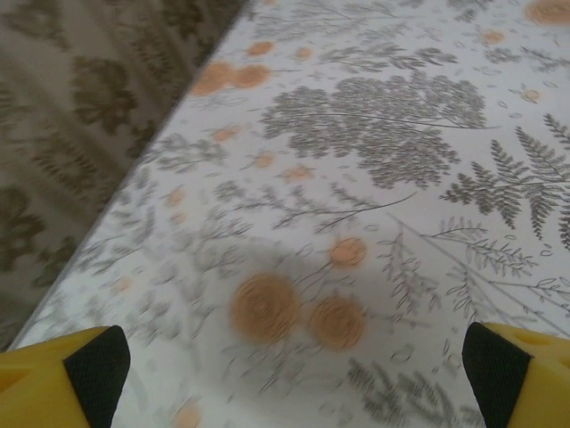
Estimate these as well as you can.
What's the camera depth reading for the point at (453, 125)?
I'd say 9 inches.

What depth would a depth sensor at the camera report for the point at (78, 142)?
12 inches.

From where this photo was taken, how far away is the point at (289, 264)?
Looks like 8 inches.

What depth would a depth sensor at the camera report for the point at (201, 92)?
12 inches, roughly.

